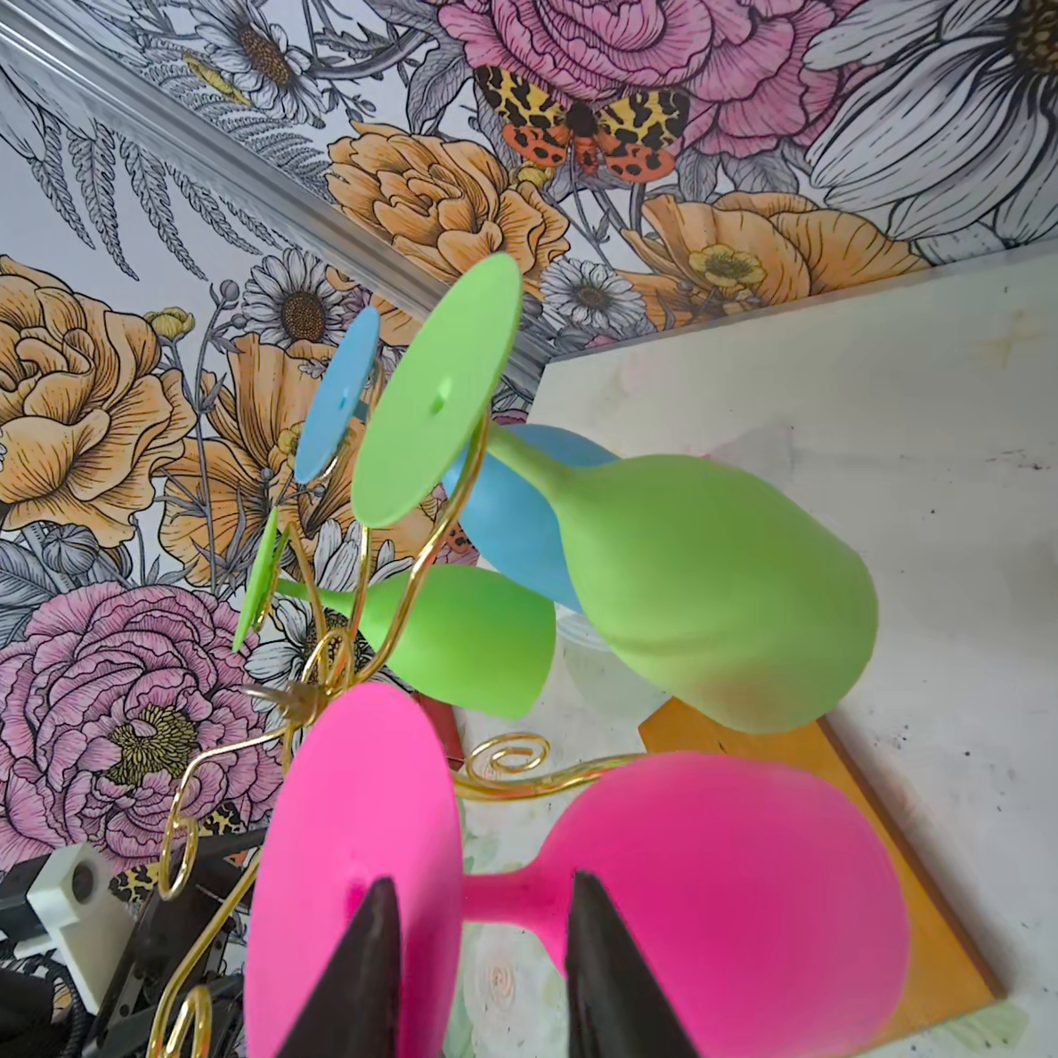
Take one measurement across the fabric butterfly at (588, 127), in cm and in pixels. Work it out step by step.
Physical span ≈ 13.5 cm
Opposite edges: (500, 117), (679, 139)
Apparent span = sqrt((679 - 500)^2 + (139 - 117)^2) = 180 px
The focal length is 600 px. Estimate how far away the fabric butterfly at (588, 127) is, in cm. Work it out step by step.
Distance = focal length * physical span / apparent span = 600 * 13.5 / 180 = 45.0 cm
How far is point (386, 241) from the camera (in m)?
0.696
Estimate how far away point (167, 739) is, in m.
0.696
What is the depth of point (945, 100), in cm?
32.1
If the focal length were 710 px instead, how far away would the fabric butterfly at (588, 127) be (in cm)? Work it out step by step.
Distance = focal length * physical span / apparent span = 710 * 13.5 / 180 = 53.2 cm
